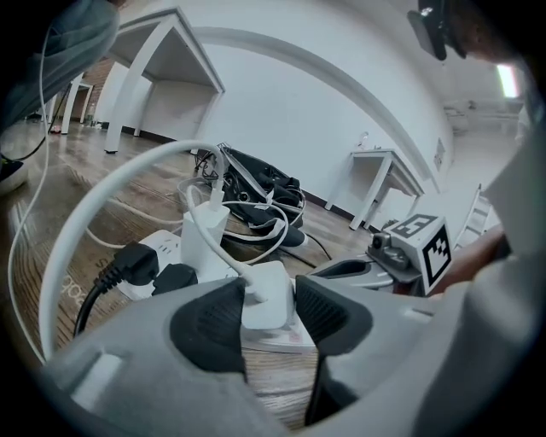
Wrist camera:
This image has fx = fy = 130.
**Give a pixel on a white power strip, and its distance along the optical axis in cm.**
<166, 247>, 12 cm

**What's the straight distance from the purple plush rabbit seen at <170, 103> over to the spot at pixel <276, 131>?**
I can't find the purple plush rabbit in this picture.

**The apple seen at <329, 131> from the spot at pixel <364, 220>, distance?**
This image doesn't seem to have an apple in it.

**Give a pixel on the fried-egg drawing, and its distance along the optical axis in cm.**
I don't see any fried-egg drawing in this image.

